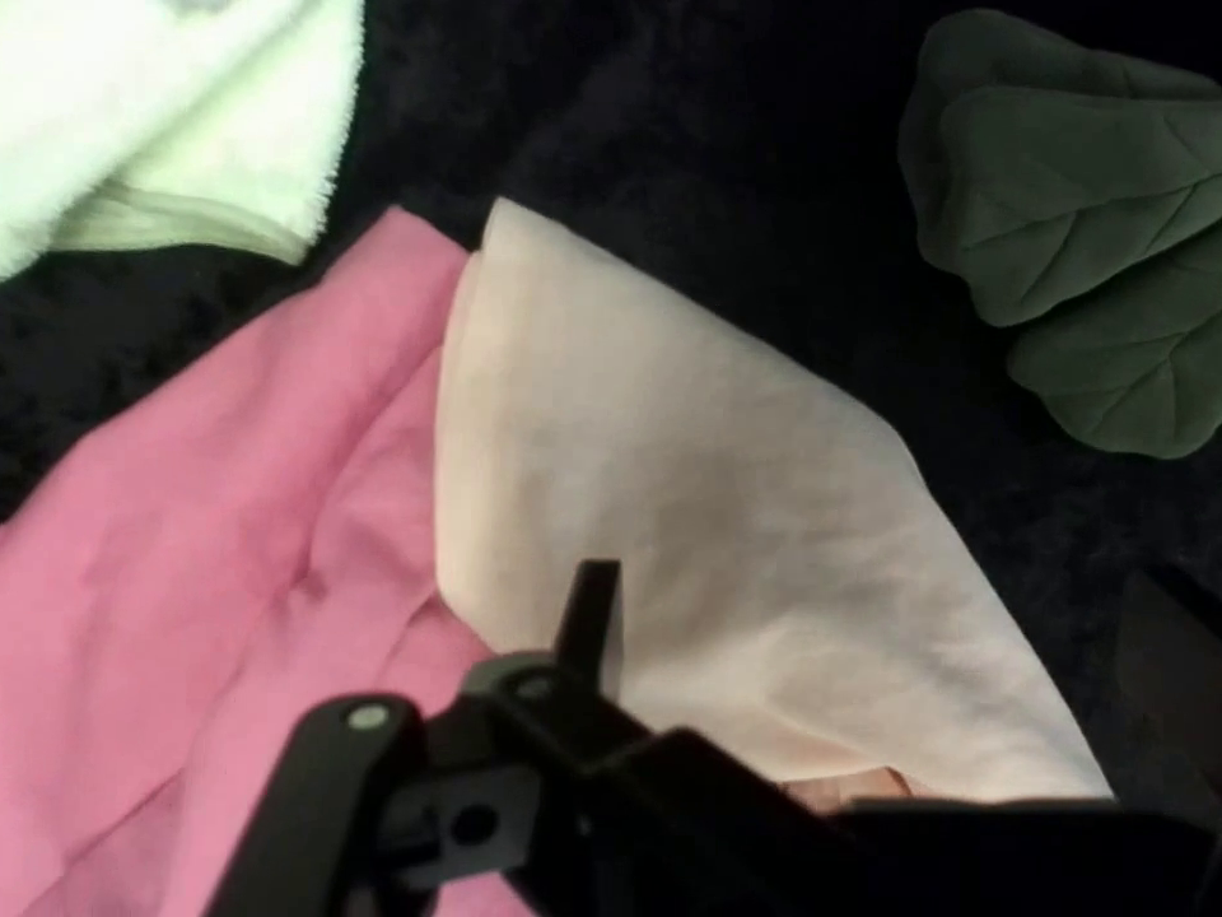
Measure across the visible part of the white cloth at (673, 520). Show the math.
Real span: about 19.8 cm
Endpoints: (442, 389), (1092, 758)
Span in the image = sqrt((1092 - 442)^2 + (758 - 389)^2) = 747 px
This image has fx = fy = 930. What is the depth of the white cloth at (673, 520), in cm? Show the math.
Depth = focal length * real span / span in the image = 930 * 19.8 / 747 = 24.7 cm
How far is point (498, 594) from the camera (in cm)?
23.1
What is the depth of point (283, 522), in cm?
23.3
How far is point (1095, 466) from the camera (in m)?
0.29
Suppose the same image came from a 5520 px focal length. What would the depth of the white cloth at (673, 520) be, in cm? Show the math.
Depth = focal length * real span / span in the image = 5520 * 19.8 / 747 = 146.3 cm
